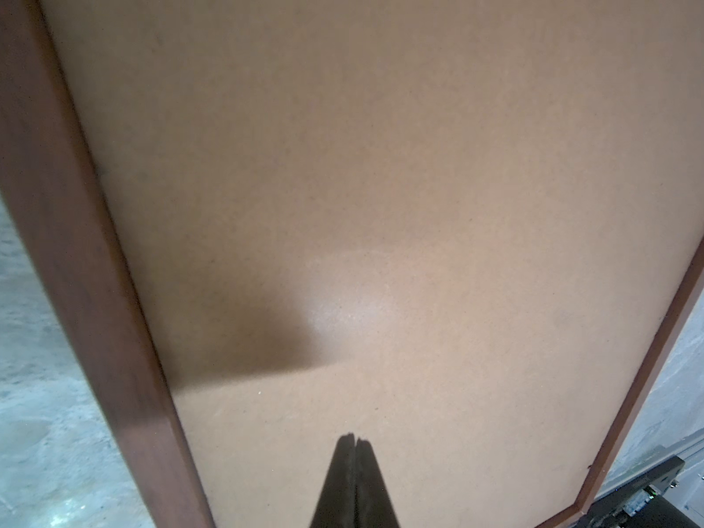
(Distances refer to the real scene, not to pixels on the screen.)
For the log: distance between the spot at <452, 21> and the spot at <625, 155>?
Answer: 10.7 cm
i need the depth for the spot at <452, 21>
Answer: 8.6 cm
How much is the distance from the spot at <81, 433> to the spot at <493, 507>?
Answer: 26.7 cm
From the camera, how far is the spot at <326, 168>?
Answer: 8.8 cm
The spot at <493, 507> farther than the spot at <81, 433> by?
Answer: 12.7 cm
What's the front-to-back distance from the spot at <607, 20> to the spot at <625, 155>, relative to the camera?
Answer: 2.9 cm
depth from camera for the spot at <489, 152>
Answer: 10.6 cm
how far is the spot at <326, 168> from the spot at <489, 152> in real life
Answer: 6.0 cm
